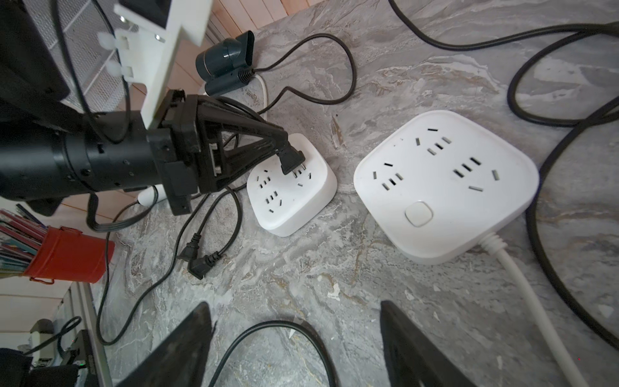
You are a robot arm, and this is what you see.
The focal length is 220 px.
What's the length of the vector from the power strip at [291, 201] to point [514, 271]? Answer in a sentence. The distance is about 17.4 centimetres.
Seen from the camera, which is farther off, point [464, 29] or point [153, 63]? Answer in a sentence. It's point [464, 29].
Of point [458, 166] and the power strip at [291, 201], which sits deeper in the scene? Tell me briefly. The power strip at [291, 201], by depth.
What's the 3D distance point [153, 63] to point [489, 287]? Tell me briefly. Just about 26.5 centimetres.
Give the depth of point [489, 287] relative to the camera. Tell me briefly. Roughly 14.5 centimetres from the viewpoint.
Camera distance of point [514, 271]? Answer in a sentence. I'd estimate 13.2 centimetres.
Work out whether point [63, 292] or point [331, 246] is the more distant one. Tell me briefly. Looks like point [63, 292].
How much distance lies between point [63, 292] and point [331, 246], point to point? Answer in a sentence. I get 74.2 centimetres.
